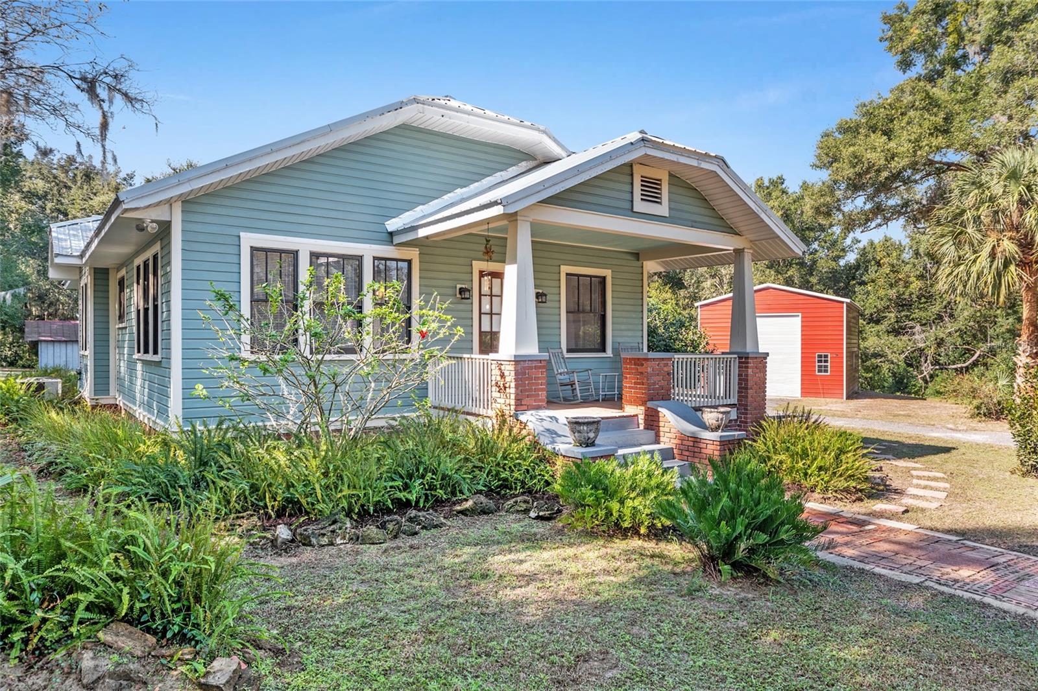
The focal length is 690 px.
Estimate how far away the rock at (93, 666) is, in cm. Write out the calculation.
Opposite edges: (88, 649), (88, 688)
Real size ≈ 20.0 cm
Size in pixels = 688 - 649 = 39 px
Distance = focal length × real size / size in pixels = 690 × 20.0 / 39 = 353.8 cm
